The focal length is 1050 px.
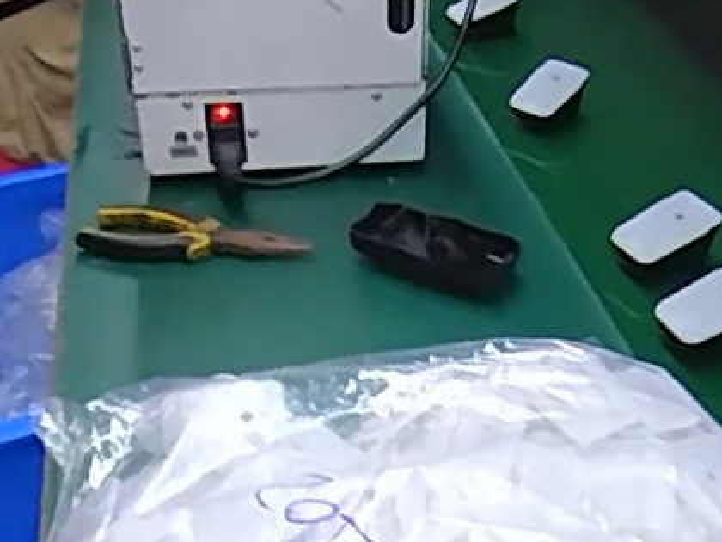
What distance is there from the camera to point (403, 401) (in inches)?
20.63

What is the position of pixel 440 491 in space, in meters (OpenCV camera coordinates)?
(0.036, 0.098, 0.460)

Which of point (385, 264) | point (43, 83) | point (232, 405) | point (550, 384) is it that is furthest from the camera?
point (43, 83)

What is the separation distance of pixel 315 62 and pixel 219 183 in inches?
4.48

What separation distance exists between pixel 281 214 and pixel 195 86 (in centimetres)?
11.0

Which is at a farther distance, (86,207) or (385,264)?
(86,207)

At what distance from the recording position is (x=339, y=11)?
762mm

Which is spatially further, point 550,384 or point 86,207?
point 86,207

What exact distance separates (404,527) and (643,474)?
11.0cm

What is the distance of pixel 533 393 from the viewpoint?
19.99 inches

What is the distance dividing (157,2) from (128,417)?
1.039ft

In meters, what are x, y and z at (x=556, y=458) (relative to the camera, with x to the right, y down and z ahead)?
(0.090, 0.087, 0.476)

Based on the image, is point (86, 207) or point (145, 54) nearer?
point (145, 54)

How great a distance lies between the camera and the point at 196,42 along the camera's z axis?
75.8 cm

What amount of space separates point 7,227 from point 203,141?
0.361 m

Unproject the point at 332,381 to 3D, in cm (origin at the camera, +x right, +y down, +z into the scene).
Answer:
(-1.4, 5.8, 54.3)

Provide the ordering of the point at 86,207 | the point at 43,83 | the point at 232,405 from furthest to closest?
the point at 43,83 → the point at 86,207 → the point at 232,405

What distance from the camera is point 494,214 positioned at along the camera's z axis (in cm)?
77.6

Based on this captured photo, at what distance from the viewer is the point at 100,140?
88.4 centimetres

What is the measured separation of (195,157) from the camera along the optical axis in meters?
0.802

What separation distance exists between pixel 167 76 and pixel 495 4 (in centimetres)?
45.0

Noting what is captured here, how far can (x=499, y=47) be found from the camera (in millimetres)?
1110

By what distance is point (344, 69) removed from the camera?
785 mm
